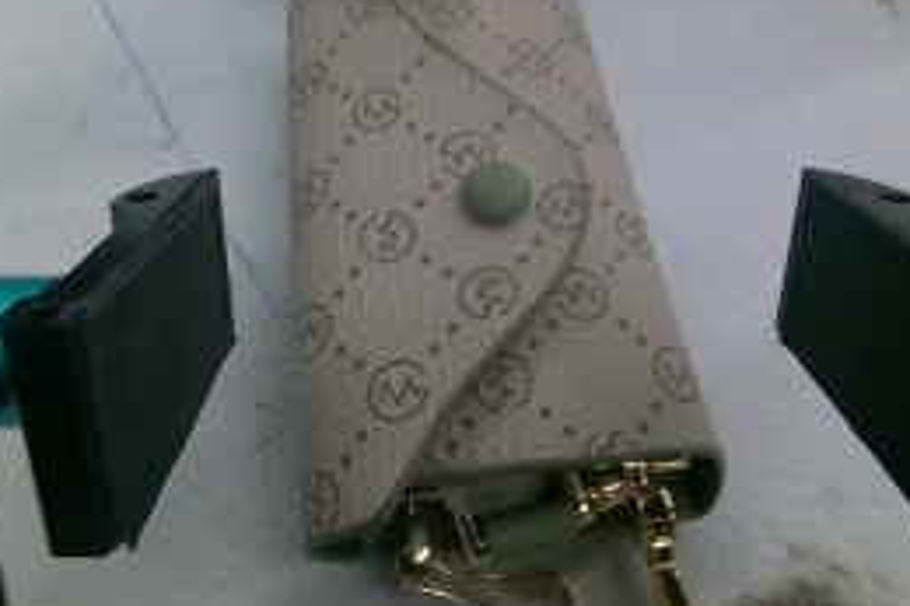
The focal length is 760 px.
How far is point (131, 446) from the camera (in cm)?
7.4
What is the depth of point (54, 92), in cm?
16.8
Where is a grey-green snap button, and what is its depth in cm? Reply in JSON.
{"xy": [495, 183], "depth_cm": 11.4}
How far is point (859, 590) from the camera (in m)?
0.115
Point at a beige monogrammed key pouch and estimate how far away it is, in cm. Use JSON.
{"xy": [502, 390], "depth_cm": 10.5}
